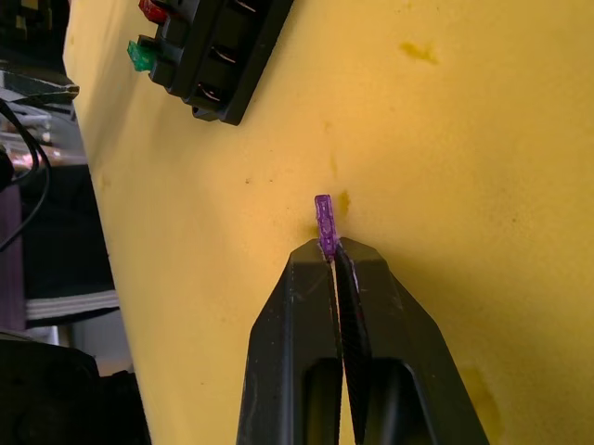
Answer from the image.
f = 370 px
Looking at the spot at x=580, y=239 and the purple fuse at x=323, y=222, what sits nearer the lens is the spot at x=580, y=239.
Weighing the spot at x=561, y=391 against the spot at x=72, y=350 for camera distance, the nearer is the spot at x=561, y=391.
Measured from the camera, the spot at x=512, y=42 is 7.2 centimetres away.
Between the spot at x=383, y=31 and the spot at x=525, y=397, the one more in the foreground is the spot at x=525, y=397.
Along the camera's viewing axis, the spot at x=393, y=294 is 7.4 centimetres out.
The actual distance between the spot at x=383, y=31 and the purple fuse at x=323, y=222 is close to 5.4 centimetres.
